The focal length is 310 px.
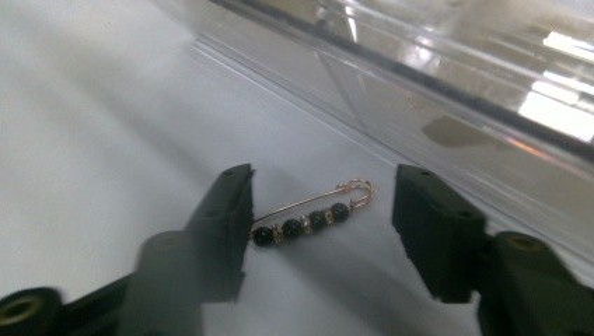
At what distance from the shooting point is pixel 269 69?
0.541 feet

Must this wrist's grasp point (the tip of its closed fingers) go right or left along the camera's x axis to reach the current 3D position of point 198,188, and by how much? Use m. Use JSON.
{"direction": "left", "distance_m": 0.050}

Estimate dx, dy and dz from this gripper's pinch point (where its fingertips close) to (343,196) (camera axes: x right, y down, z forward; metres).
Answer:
(0.010, 0.005, 0.011)

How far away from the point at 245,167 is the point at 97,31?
0.178 meters

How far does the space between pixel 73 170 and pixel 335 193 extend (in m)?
0.118

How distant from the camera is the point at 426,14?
0.196 m

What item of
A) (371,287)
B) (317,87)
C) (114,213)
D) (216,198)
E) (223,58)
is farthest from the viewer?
(223,58)

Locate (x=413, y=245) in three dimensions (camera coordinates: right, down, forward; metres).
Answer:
(0.032, 0.022, 0.084)

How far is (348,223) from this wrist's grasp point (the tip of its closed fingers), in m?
0.019

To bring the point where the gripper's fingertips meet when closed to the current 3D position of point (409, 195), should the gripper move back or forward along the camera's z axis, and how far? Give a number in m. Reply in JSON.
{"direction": "back", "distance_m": 0.027}

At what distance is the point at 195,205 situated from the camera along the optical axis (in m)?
0.125

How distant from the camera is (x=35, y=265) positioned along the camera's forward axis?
114 mm

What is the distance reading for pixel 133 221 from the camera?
0.122m

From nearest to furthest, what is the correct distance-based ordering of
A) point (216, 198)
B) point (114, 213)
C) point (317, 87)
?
point (216, 198), point (114, 213), point (317, 87)

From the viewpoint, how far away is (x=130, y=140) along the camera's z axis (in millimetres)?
145

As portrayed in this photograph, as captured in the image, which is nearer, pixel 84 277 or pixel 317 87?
pixel 84 277

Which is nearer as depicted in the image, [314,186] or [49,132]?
[314,186]

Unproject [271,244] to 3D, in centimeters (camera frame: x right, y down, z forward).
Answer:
(-1.0, 2.9, 11.4)

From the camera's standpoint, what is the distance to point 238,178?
0.087 meters

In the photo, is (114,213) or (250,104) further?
(250,104)

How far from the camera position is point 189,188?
5.09 inches

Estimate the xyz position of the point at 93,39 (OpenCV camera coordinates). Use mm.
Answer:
(-130, -82, 193)

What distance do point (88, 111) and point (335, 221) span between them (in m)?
0.139

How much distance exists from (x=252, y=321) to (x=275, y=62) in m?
0.124

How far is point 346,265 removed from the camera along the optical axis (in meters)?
0.109

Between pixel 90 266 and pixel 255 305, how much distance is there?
65 millimetres

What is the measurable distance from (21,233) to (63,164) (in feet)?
0.108
